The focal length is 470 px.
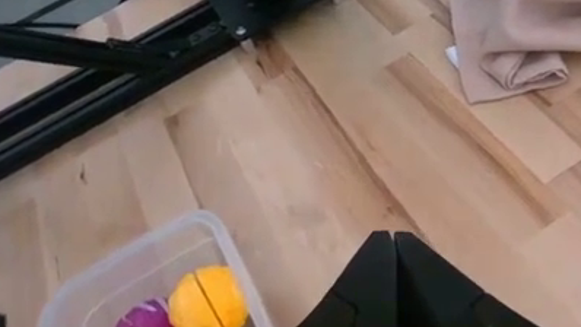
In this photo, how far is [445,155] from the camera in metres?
0.36

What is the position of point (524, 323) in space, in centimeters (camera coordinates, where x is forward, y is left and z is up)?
(6.2, -3.3, -2.2)

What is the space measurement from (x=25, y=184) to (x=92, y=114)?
0.303 feet

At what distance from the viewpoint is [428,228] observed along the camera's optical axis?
33.3cm

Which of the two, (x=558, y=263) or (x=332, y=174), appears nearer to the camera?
(x=558, y=263)

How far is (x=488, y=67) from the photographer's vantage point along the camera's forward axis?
1.244 ft

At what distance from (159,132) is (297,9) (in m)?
0.18

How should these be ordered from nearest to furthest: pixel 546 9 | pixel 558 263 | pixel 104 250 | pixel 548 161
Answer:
pixel 558 263
pixel 548 161
pixel 546 9
pixel 104 250

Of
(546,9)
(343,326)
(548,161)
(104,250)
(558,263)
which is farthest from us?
(104,250)

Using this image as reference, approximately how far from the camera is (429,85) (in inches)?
15.92

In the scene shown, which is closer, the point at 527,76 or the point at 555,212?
the point at 555,212

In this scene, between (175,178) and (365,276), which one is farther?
(175,178)

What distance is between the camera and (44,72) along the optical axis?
1.972ft

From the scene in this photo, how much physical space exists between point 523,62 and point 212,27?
314 millimetres

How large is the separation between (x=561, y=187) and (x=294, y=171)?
208mm

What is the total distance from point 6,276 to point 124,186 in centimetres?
12.2

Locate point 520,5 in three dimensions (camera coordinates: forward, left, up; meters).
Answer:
(0.353, -0.180, 0.125)

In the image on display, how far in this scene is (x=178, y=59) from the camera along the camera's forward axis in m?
0.51

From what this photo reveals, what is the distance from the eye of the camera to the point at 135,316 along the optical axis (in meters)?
0.31

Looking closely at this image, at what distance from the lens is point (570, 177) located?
0.32 m

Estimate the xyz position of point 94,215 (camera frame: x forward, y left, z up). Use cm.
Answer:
(44.7, 17.3, -4.6)

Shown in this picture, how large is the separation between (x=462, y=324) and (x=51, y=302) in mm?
293

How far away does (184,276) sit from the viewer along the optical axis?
287 mm
